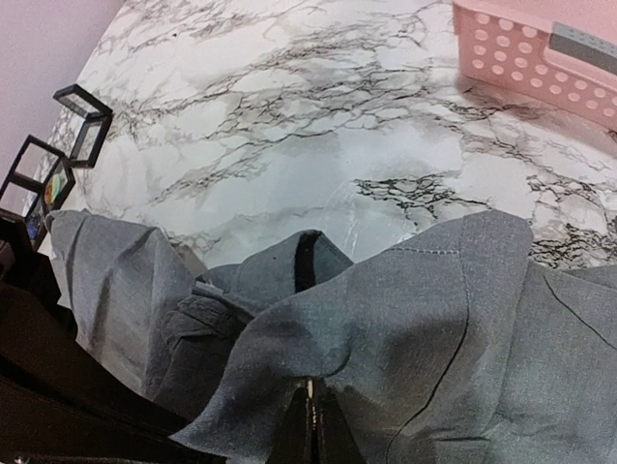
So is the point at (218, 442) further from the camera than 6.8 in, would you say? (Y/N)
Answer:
N
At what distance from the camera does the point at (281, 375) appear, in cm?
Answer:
About 9.9 cm from the camera.
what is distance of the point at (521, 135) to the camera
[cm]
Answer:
Roughly 19.2 cm from the viewpoint.
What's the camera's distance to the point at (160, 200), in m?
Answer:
0.291 m, roughly.
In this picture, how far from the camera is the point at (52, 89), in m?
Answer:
About 0.450 m.
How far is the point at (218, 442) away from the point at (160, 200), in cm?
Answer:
About 25.7 cm.
